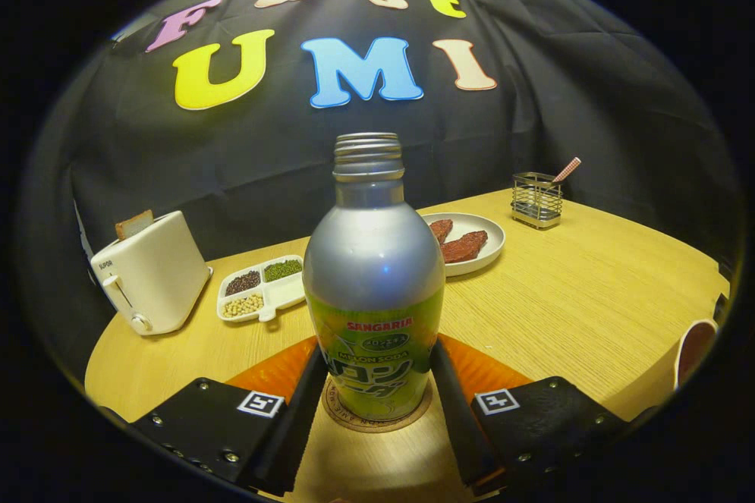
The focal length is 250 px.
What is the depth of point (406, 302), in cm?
8.6
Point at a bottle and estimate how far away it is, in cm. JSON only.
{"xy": [374, 278], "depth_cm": 8.3}
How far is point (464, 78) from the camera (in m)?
0.56
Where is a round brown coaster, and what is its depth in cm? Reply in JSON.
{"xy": [340, 413], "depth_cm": 13.2}
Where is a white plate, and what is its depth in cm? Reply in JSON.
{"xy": [468, 221], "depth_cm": 40.9}
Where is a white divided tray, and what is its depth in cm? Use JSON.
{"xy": [283, 292], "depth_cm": 29.5}
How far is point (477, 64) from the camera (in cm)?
55.2
